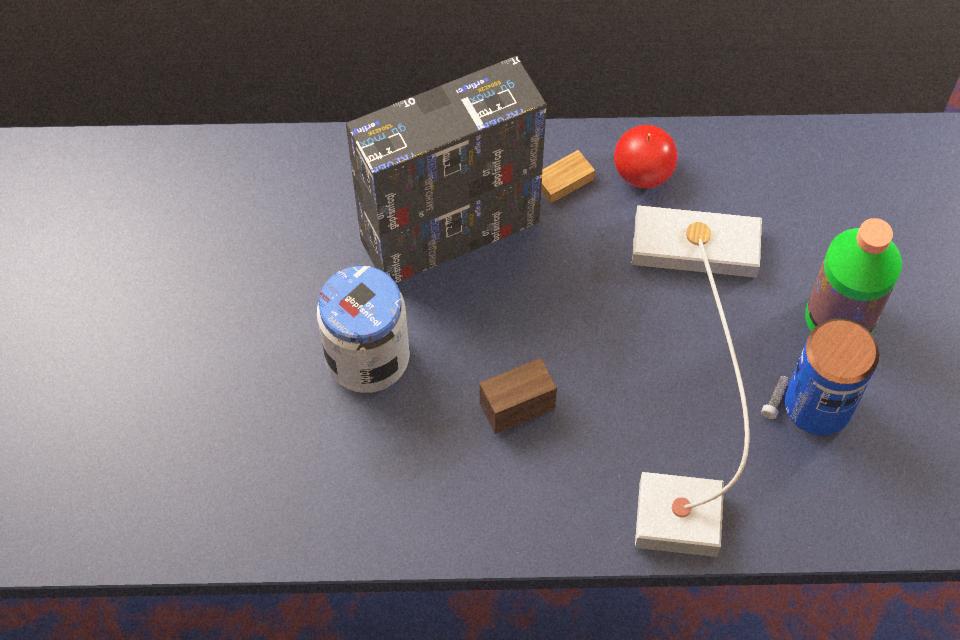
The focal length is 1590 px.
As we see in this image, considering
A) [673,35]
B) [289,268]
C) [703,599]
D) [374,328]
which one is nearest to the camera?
[374,328]

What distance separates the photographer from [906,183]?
1.663 m

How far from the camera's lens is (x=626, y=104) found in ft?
7.320

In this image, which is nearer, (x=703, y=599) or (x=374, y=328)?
(x=374, y=328)

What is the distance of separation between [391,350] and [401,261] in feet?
0.404

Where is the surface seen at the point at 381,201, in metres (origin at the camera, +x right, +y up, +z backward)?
(-0.091, 0.109, -1.466)

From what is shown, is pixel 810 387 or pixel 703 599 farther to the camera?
pixel 703 599

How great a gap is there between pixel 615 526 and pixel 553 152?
42.1cm

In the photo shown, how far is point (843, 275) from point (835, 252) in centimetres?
2.4

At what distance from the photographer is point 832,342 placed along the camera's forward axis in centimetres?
143.8

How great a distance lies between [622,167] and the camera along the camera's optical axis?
162.7cm

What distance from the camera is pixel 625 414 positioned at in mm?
1539

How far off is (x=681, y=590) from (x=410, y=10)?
89.0cm

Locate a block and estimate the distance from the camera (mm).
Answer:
(517, 395), 1496 mm

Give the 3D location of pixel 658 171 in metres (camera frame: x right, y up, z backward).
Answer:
(0.181, 0.151, -1.617)

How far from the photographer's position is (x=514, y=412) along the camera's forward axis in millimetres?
1505

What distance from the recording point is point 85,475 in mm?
1510

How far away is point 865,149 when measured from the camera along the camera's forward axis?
168.3 centimetres
